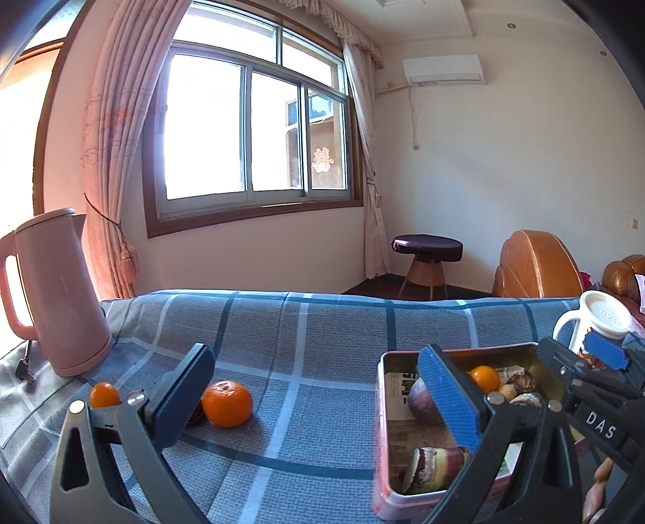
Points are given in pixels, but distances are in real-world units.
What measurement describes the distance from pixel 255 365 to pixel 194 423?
0.100 metres

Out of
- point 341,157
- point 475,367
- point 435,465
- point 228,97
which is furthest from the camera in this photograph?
point 341,157

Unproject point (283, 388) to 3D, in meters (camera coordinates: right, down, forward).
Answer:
(-0.033, 0.117, 0.237)

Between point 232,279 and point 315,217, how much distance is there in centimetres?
78.6

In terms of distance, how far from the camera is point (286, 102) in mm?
1462

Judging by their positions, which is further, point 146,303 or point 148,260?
point 148,260

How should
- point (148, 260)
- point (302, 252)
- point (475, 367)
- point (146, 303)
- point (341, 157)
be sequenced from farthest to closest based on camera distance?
point (341, 157), point (302, 252), point (148, 260), point (146, 303), point (475, 367)

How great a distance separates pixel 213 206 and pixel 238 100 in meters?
0.707

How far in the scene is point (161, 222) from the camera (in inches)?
36.72

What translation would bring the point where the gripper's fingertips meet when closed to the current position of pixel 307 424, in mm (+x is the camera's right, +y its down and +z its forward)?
(-7, 100, 64)

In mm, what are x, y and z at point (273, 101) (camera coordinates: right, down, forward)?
(-290, -1199, 1375)

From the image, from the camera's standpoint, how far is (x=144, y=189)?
830 mm

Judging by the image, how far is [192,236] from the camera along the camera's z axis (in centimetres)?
107.6

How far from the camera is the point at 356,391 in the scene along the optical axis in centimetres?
23.4

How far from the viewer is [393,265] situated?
8.085ft

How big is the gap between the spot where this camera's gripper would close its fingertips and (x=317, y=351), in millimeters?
150

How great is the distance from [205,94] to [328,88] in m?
1.136

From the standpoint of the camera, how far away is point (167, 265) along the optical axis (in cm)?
99.8

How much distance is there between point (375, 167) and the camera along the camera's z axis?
2.253 m

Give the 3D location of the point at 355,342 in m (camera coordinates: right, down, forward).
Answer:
(0.045, 0.075, 0.271)

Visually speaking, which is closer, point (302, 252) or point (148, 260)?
point (148, 260)

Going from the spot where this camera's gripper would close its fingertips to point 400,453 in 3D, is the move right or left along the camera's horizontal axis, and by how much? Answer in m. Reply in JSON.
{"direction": "right", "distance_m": 0.069}

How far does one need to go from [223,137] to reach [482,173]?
6.918ft

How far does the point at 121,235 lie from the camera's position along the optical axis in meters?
0.725

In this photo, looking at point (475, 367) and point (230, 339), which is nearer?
point (475, 367)

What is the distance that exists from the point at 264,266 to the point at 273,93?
121.8cm

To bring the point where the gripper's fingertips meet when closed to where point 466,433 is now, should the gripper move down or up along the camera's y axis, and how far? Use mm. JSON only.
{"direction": "down", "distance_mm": 18}
